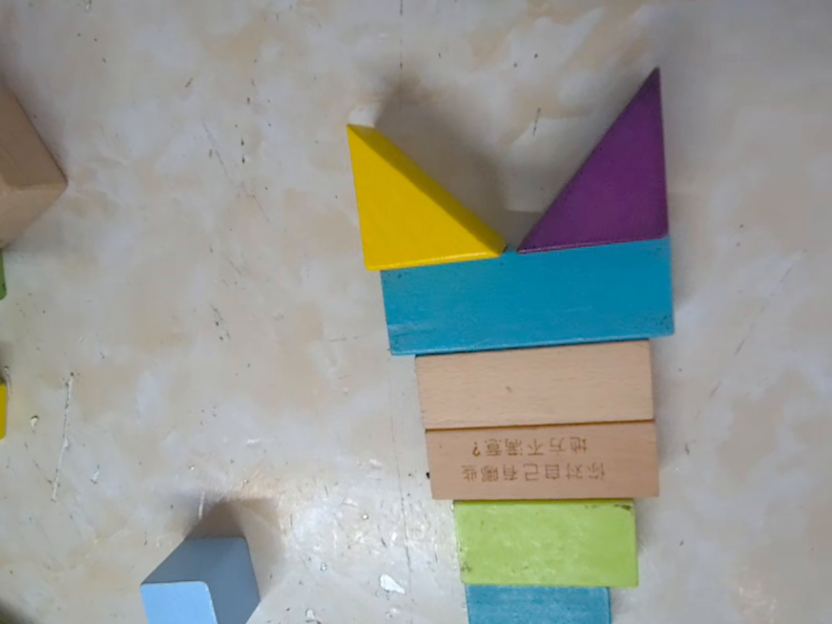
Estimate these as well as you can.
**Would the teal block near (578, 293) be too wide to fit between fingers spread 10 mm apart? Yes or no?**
Yes

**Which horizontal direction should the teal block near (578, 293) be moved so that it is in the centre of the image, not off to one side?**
Left

